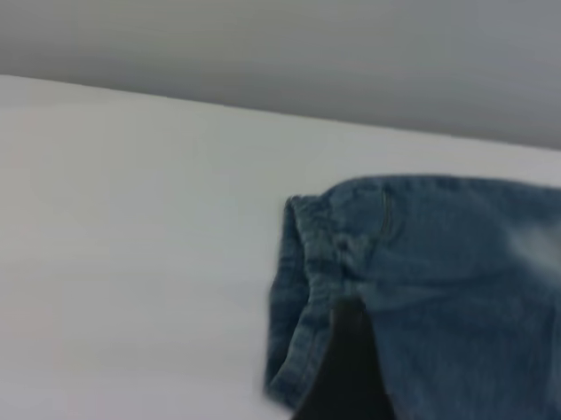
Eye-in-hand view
**Camera distance of the spot at [193, 360]?
A. 164 mm
B. 280 mm
C. 812 mm
D. 477 mm**
D

**The waistband at [303, 291] closer than 900 mm to the lens?
A. No
B. Yes**
B

**What's the depth of the spot at [225, 67] in this frame?
A. 1930 mm
B. 1188 mm
C. 732 mm**
C

**I want to know how far the spot at [398, 278] is from the waistband at [303, 291].
A. 381 mm
B. 102 mm
C. 245 mm
D. 158 mm**
B

**How far is the spot at [256, 85] from where the picture was taken?
A. 754 mm
B. 3105 mm
C. 1208 mm
D. 1937 mm**
A

